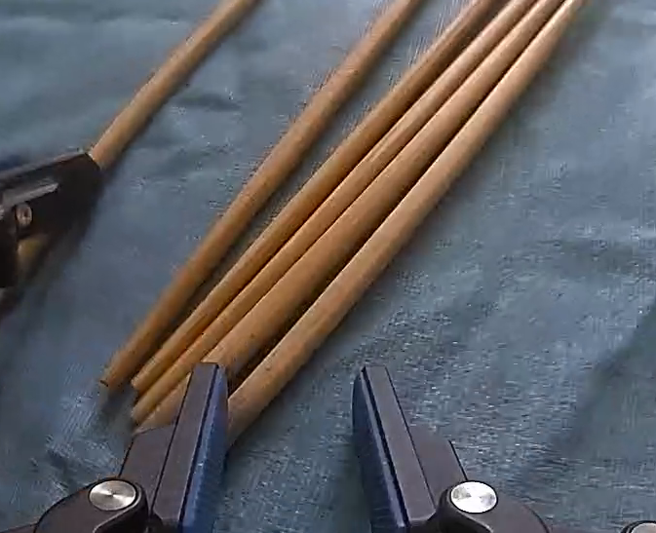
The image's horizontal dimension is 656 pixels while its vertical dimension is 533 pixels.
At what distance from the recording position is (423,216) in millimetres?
158

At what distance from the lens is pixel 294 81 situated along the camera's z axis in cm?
19.3

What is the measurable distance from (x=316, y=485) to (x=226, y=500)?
0.067 ft

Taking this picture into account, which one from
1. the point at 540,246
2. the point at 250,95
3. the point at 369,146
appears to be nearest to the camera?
the point at 540,246

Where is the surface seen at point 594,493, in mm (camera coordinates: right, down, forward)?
(60, 51, 118)

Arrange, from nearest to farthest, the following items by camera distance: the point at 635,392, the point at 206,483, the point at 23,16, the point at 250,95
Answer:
1. the point at 206,483
2. the point at 635,392
3. the point at 250,95
4. the point at 23,16

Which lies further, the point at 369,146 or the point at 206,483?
the point at 369,146

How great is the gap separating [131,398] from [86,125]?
0.345 ft

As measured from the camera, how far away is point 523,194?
0.529 ft

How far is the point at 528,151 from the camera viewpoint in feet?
0.55

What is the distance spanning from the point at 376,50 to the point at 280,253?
3.39 inches

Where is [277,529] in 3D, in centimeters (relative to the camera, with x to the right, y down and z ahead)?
(-1.0, 5.8, 12.2)

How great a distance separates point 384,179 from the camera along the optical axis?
16.2cm

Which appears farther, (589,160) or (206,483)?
(589,160)

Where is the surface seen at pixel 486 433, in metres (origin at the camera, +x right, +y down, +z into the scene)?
(0.036, 0.038, 0.129)

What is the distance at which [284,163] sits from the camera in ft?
0.56

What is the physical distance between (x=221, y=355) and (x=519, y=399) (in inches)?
2.77

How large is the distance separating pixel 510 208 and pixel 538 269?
0.067 feet

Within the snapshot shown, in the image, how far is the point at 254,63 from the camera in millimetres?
201

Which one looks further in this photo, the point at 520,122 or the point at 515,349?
the point at 520,122

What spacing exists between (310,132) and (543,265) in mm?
79

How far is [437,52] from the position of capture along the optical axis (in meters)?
0.19

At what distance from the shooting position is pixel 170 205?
17.2cm
